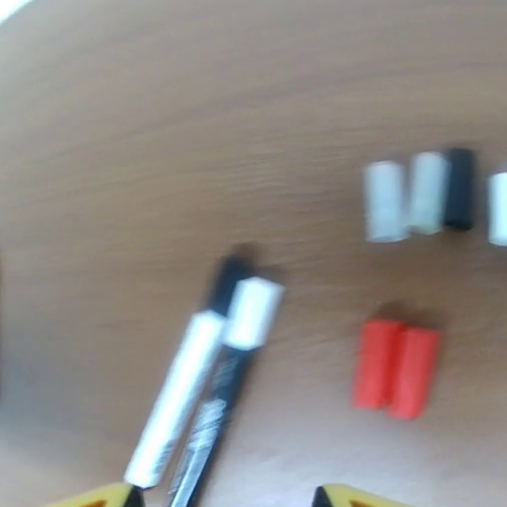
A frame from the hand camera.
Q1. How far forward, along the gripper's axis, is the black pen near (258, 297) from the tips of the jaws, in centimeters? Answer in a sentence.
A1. The fingertips would draw even with the black pen near (258, 297) after a forward move of 12.1 cm.

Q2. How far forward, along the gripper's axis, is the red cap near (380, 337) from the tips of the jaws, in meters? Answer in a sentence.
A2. The approach-axis offset between the TCP and the red cap near (380, 337) is 0.088 m.

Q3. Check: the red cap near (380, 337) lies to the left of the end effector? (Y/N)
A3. N.

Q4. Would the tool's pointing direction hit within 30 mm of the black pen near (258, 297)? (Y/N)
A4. Y.

